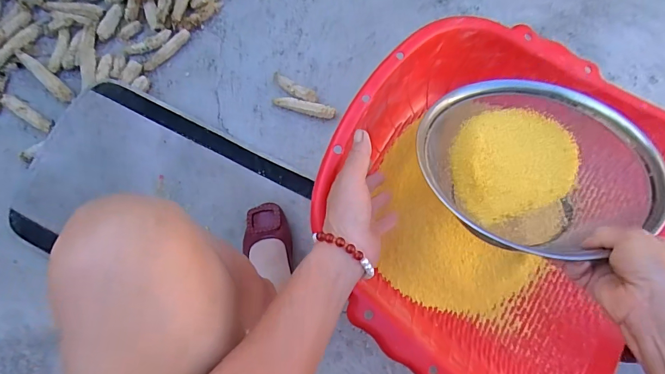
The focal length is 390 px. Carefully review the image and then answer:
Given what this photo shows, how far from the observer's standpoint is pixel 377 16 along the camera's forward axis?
2.818ft

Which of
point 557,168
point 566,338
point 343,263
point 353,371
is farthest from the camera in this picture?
point 353,371

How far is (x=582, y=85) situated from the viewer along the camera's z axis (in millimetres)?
515

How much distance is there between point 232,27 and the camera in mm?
853

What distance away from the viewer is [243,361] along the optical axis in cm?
26.2

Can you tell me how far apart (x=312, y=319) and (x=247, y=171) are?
0.496m

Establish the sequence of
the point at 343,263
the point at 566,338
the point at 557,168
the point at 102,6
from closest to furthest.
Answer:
the point at 343,263 < the point at 557,168 < the point at 566,338 < the point at 102,6

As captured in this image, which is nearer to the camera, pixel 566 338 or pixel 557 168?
pixel 557 168

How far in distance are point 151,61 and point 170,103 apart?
11.1 cm

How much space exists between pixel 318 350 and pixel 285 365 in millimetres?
31

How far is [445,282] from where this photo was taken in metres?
0.526

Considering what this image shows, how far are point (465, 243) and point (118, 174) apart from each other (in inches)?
25.60

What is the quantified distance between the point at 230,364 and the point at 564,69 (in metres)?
0.526

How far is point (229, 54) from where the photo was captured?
0.834m

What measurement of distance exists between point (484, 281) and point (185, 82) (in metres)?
0.686

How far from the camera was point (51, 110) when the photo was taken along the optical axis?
0.792 metres

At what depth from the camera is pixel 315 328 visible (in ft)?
0.947

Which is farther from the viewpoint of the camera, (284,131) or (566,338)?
(284,131)

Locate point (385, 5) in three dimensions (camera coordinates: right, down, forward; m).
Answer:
(0.119, -0.408, 0.868)

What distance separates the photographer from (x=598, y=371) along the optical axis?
1.673 feet

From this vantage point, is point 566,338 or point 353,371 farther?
point 353,371

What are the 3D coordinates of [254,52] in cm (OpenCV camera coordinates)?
(-16.8, -29.0, 83.3)

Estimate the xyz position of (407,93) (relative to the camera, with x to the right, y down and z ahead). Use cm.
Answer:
(11.0, -13.6, 56.3)
